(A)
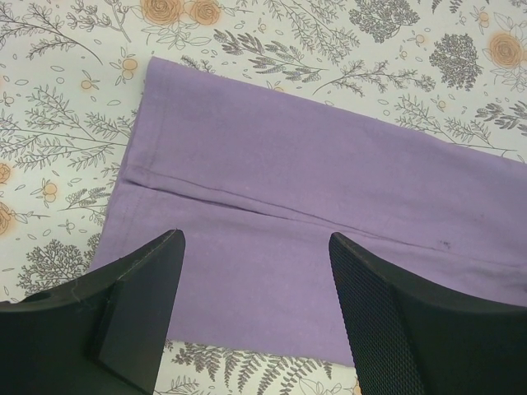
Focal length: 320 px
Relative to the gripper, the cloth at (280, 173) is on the right.
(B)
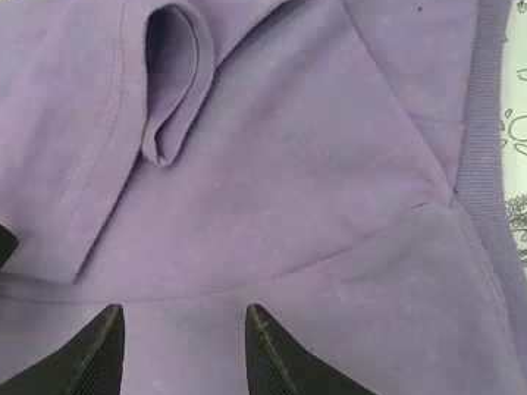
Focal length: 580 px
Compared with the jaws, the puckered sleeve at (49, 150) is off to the left.
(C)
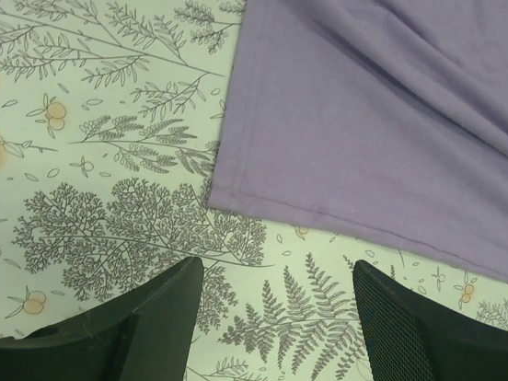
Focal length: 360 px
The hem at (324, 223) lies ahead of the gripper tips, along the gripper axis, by 0.090 metres.
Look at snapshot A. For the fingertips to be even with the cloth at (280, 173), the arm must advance 0.128 metres.
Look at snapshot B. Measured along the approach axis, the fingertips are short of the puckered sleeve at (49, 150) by 0.079 metres.
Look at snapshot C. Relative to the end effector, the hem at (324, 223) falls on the right.
